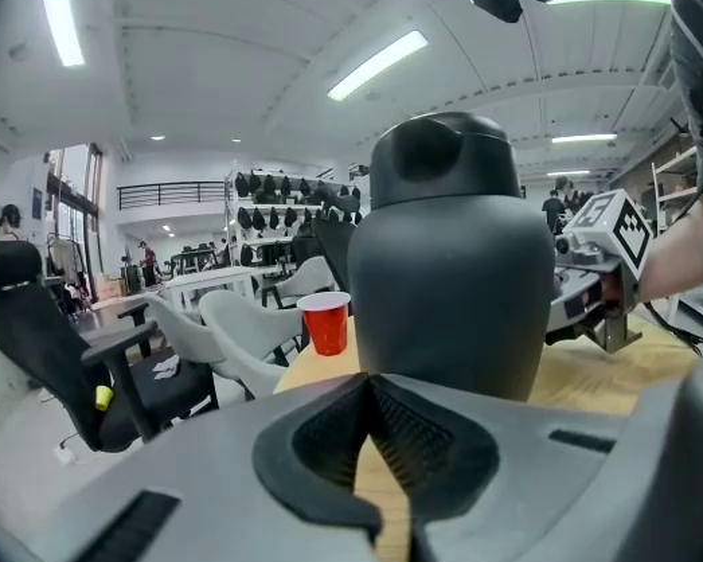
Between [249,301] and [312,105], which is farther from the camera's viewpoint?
[312,105]

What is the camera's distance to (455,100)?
85.56 inches

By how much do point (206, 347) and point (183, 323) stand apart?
0.111m

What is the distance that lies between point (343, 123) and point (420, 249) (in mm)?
3868

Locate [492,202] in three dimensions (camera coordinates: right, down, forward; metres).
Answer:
(0.063, -0.036, 0.076)

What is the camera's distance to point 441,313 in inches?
3.31

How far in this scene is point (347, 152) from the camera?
3.749 metres

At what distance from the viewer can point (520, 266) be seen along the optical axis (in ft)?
0.233

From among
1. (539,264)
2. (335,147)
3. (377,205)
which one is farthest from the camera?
(335,147)

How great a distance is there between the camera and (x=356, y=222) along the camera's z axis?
3.353m

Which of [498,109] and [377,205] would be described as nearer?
[377,205]

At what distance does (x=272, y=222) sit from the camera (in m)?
2.435

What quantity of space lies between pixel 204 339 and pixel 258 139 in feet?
11.373

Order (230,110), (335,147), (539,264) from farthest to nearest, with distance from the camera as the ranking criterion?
(335,147) → (230,110) → (539,264)

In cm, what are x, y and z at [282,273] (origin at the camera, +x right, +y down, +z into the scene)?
(-89.6, -9.5, 260.7)

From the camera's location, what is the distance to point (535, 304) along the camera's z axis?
0.247 feet

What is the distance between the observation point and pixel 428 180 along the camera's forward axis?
0.289ft

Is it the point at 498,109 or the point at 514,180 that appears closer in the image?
the point at 514,180

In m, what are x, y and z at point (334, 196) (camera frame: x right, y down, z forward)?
(-0.097, -0.446, 1.033)

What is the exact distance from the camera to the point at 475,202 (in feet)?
0.253

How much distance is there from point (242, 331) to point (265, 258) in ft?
7.321

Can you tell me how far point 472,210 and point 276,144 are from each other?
390.0cm

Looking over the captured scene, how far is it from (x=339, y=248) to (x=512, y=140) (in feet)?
16.164
